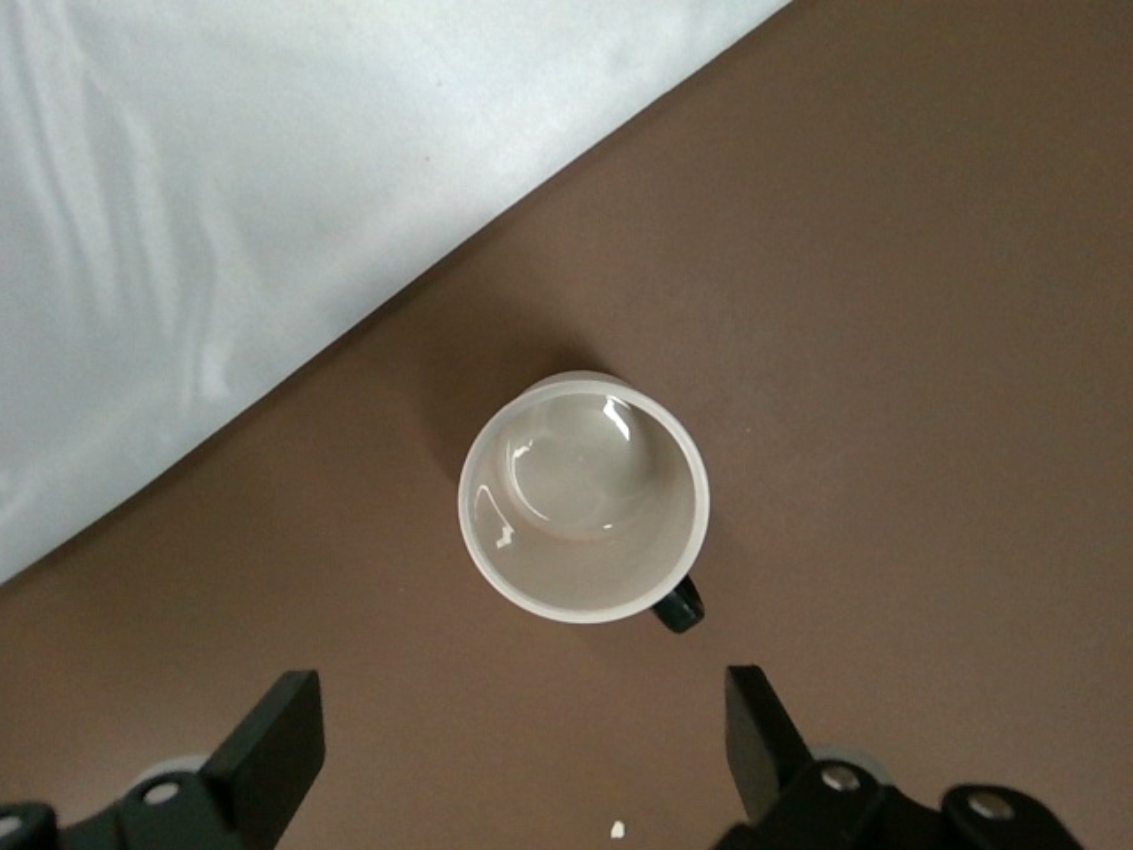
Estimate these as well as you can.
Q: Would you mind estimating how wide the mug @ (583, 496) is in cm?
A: 9.5 centimeters.
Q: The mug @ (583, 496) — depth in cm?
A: 33.9 centimeters.
